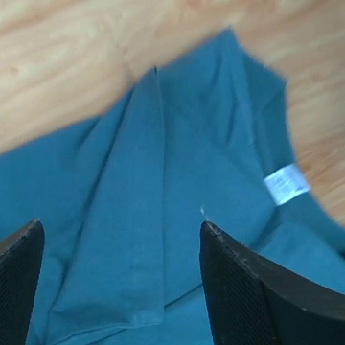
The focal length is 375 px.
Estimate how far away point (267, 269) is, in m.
0.10
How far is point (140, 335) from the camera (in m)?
0.29
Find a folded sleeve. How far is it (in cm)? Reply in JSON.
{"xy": [131, 237], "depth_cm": 28.7}
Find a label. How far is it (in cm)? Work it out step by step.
Position in the image: (285, 184)
Opposite edges: (279, 169), (293, 198)
Size in the image = √((293 - 279)² + (198 - 169)²) = 32 px
Physical size ≈ 2.7 cm
Distance from the camera = focal length × physical size / size in the image = 375 × 2.7 / 32 = 31.6 cm
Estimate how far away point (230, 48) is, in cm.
29.3
